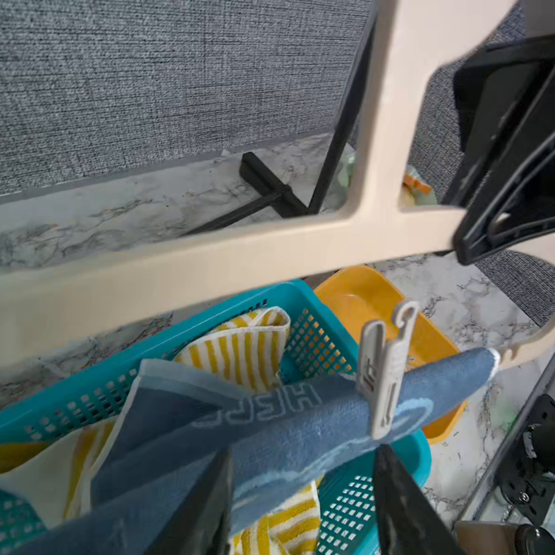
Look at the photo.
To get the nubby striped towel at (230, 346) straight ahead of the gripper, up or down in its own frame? Move the gripper down.
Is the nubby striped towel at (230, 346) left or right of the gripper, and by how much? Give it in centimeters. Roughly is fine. My estimate is 7 centimeters left.
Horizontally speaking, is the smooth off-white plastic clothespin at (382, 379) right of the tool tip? Yes
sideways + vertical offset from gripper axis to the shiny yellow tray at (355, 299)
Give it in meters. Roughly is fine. Go 0.10 meters right and 0.17 meters down.
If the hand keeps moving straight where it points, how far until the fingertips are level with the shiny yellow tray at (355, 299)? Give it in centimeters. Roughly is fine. Approx. 40 centimeters.
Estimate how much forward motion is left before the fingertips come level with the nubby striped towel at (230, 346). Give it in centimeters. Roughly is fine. Still 21 centimeters.
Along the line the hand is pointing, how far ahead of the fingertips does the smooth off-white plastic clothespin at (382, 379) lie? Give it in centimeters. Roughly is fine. Approximately 4 centimeters.
